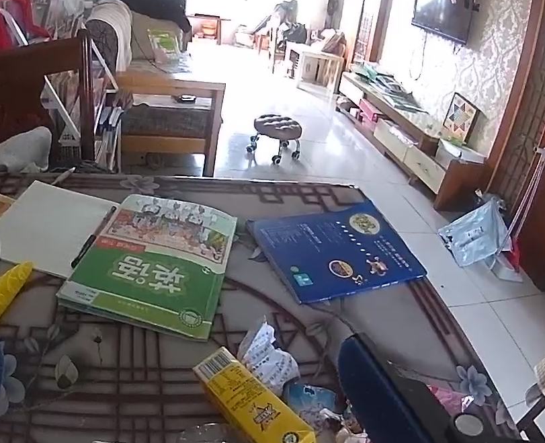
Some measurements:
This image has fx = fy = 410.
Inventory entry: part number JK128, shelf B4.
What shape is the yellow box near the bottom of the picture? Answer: It is a long rectangular box.
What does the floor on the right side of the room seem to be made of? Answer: The floor seems to be made of glossy pale tiles.
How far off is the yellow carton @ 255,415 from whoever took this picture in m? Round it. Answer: Approximately 0.3 m.
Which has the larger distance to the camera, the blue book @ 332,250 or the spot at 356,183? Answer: Probably the spot at 356,183.
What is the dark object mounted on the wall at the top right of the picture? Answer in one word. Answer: Television
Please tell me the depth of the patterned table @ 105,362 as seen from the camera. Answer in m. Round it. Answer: It's roughly 0.4 m from the lens.
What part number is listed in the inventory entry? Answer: Part number JK128
